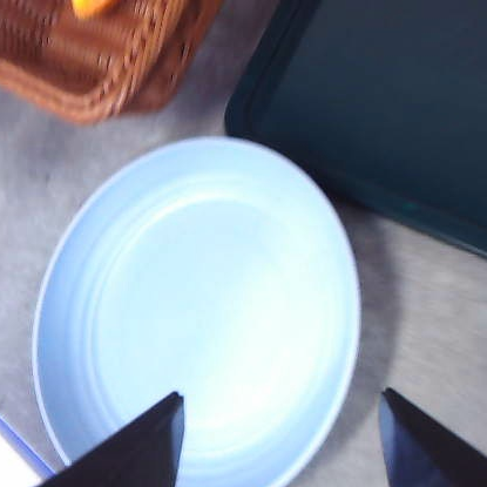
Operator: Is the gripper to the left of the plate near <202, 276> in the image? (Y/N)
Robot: N.
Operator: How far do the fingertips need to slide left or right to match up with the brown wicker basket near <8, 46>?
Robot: My estimate is 19 cm left.
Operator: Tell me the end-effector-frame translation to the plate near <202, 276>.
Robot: It's 5 cm left, 4 cm down and 18 cm forward in the gripper's frame.
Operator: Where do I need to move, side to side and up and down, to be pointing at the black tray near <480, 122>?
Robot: 9 cm right and 5 cm up.
